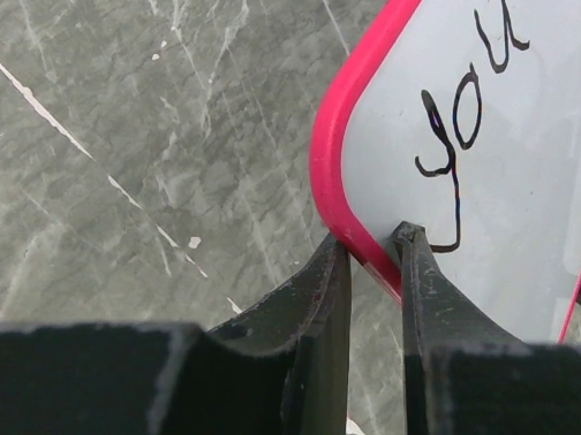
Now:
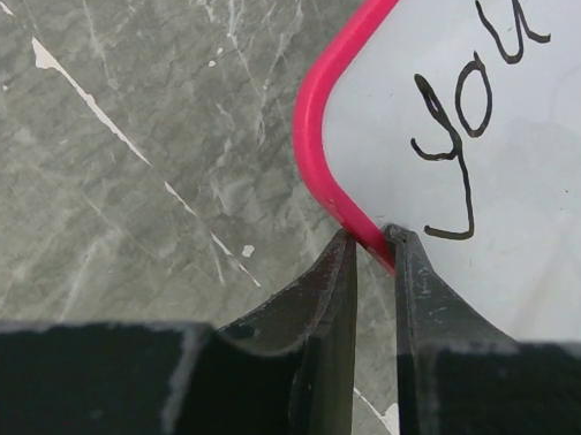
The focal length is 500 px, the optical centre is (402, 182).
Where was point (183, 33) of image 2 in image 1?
[126, 26]
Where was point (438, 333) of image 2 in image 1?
on the gripper
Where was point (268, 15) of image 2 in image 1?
[212, 9]
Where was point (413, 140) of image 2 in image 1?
moved
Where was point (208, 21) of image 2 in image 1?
[151, 14]
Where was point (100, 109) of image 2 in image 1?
[38, 102]
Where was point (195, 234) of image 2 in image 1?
[140, 226]
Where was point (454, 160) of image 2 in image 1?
moved
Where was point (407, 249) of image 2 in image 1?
on the gripper
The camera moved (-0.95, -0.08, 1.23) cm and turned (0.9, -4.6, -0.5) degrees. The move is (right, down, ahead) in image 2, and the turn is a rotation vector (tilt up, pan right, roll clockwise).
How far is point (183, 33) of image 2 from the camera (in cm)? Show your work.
Same point in image 1: (126, 26)
Lens distortion: small
Corrected for the turn = (126, 26) rotated by (-0.9, 4.6, 0.5) degrees = (179, 38)
Parallax in y = 38 - 33 = 5 px, too small to triangulate
Depth by eye ≈ 31.4 cm
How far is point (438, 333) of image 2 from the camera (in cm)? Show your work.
Same point in image 1: it moves with the camera, so can't triangulate
Depth by eye ≈ 7.6 cm
